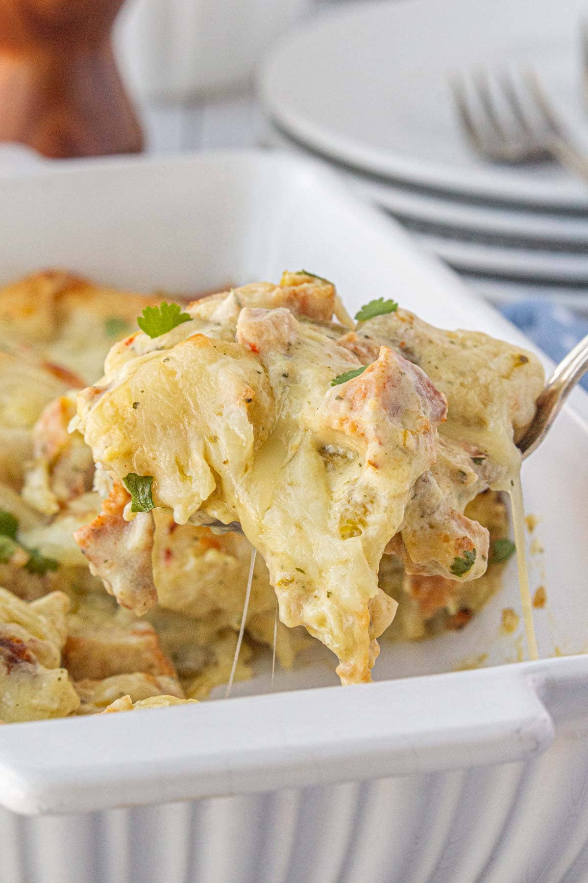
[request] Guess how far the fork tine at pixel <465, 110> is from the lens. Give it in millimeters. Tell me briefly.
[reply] Along the camera's viewing axis, the fork tine at pixel <465, 110> is 785 mm out.
